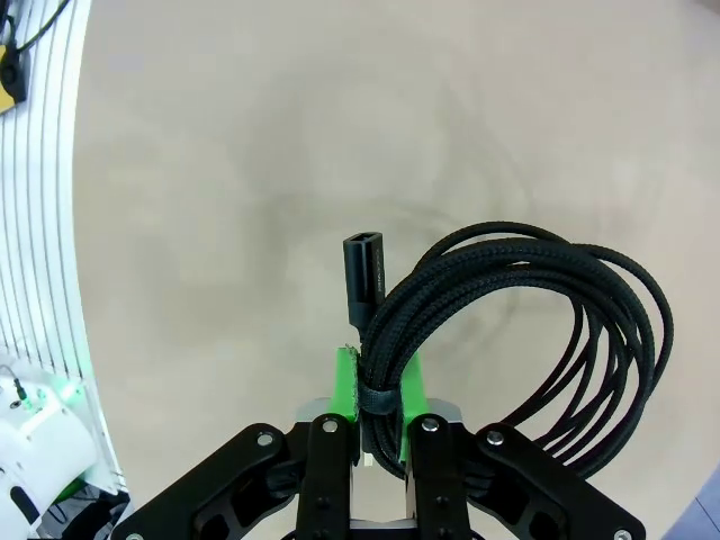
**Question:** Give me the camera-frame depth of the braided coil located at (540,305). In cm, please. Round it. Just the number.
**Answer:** 22

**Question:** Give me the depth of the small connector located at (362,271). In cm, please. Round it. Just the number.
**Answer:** 14

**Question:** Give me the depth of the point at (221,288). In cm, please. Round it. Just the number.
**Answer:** 23

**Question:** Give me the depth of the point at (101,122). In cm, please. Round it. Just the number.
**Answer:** 20

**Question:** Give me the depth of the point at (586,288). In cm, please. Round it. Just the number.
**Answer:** 13

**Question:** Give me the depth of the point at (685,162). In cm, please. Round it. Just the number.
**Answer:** 18

